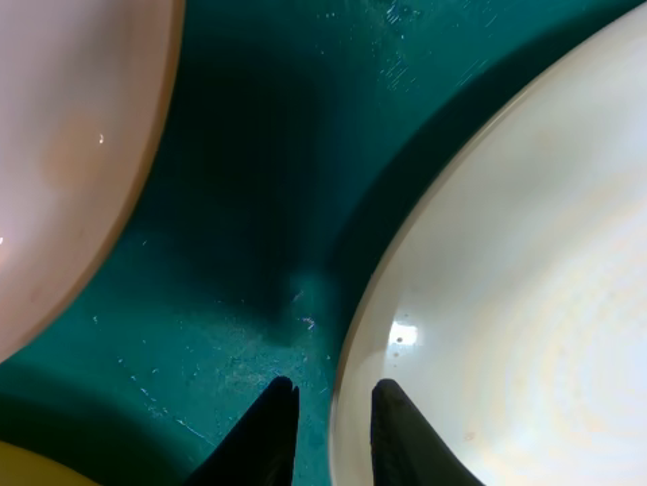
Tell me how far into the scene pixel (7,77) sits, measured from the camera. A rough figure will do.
8 cm
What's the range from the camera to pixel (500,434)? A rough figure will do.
12 cm
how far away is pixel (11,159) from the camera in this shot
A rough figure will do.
8 cm
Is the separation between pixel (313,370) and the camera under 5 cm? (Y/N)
N
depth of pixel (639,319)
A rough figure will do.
11 cm
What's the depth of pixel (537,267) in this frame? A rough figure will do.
10 cm
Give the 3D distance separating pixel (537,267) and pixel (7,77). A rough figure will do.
11 cm
